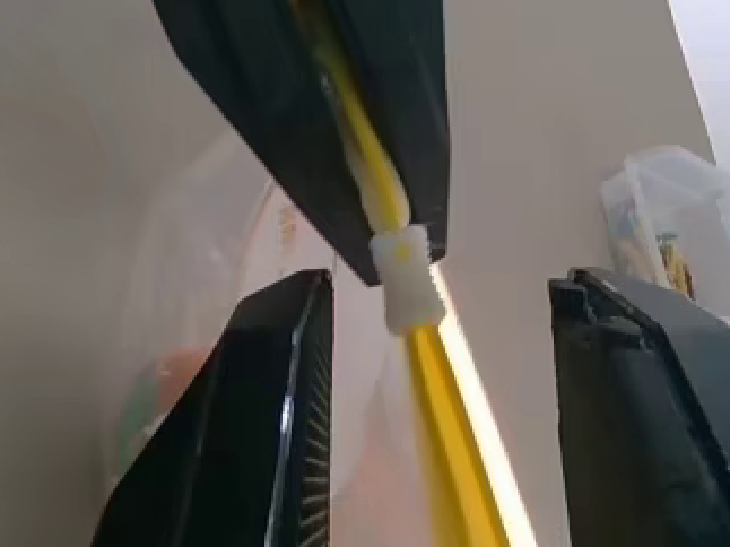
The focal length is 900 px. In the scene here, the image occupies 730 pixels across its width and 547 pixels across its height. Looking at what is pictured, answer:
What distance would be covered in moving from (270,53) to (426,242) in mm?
30

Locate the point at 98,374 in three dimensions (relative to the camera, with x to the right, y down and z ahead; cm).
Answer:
(-6.5, 2.5, 22.1)

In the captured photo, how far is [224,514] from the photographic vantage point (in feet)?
0.21

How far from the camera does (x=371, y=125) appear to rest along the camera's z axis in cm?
10.9

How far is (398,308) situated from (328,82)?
29 millimetres

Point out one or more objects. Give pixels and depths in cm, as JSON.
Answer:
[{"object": "white slider", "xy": [401, 265], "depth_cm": 10.9}]

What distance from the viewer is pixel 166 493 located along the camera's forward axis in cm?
6.7

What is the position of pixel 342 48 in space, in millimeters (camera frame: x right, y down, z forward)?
(-3, -27, 107)

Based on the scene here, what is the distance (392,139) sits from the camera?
0.355 feet

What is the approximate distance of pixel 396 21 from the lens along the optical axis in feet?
0.34

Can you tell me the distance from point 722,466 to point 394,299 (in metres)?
0.05

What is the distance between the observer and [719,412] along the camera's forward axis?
67mm

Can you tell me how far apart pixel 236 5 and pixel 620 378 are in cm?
6.2

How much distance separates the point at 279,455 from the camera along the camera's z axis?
2.68 inches

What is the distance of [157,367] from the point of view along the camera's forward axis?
23.3cm
